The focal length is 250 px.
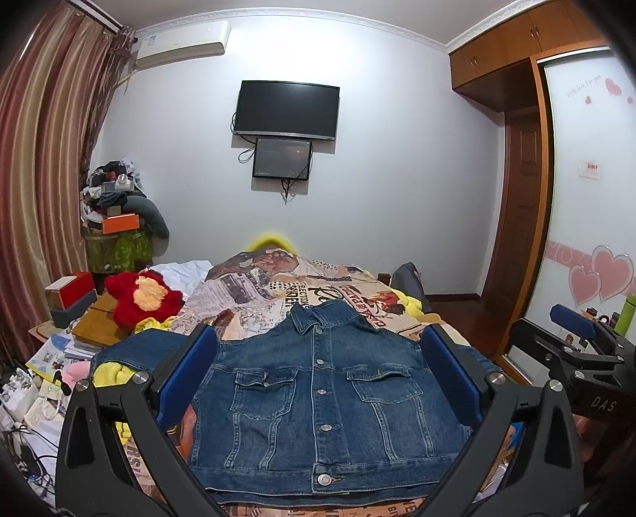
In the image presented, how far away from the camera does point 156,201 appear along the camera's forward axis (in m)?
1.659

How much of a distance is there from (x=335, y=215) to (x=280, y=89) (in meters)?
1.083

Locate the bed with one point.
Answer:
[254, 302]

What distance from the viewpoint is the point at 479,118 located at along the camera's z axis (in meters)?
1.772

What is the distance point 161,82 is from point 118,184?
978 millimetres

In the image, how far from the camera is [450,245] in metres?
2.088

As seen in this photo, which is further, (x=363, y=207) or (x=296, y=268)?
(x=363, y=207)

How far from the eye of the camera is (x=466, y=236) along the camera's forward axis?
2086 mm

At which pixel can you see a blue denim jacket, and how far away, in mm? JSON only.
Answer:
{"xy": [322, 401], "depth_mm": 369}

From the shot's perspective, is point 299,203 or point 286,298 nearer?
point 286,298

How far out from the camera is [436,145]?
181.3 centimetres

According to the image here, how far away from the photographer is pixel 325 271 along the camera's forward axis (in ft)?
3.737

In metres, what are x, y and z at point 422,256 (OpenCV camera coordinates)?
(0.936, 0.003, 2.080)

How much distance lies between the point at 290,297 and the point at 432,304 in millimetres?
1846

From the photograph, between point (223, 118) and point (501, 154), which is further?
point (501, 154)

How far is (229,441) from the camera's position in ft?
0.932

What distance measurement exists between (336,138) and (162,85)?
1612 mm

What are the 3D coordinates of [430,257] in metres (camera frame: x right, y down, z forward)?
(1.026, 0.014, 2.095)

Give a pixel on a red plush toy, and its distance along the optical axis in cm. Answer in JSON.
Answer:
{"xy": [143, 298], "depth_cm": 63.2}

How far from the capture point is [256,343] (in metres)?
0.583
